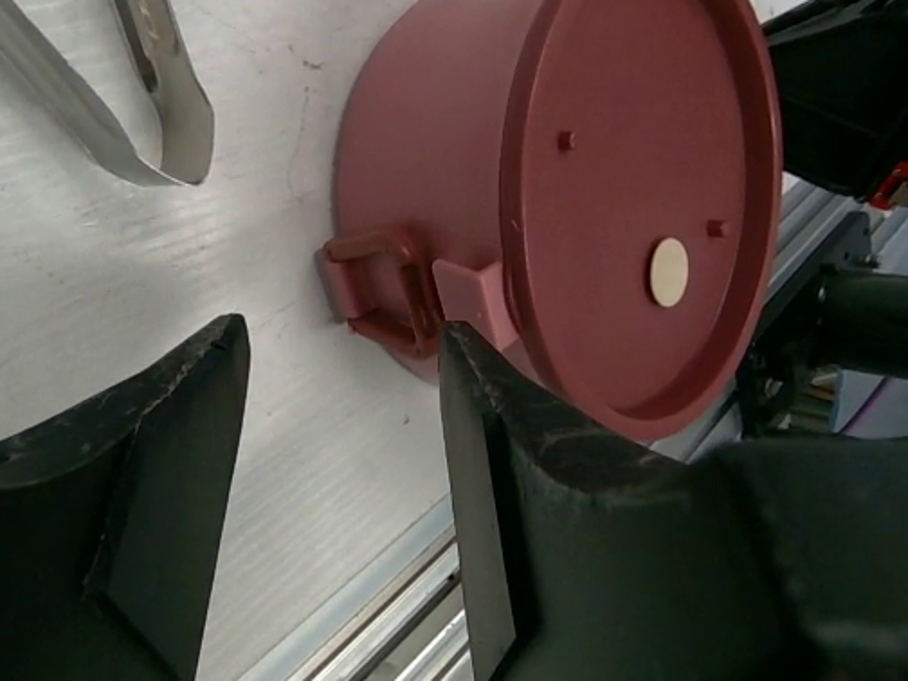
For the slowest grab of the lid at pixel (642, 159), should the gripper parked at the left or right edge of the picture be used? left
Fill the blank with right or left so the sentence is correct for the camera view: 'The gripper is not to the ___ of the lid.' right
